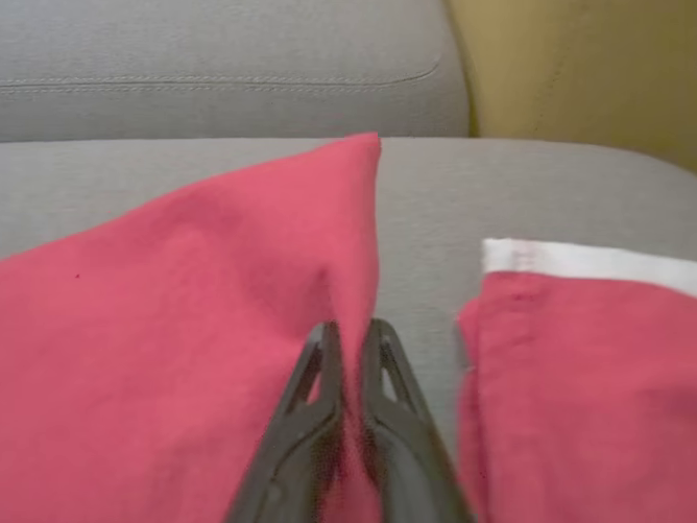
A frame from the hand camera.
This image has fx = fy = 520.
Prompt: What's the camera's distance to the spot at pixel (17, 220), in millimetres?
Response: 253

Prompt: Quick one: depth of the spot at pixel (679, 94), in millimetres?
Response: 375

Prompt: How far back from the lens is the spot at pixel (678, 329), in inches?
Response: 7.0

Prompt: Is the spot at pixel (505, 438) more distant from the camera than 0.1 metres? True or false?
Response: True.

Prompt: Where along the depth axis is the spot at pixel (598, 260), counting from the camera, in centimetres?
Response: 20.7

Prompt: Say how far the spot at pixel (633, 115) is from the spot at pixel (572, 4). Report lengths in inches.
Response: 3.7

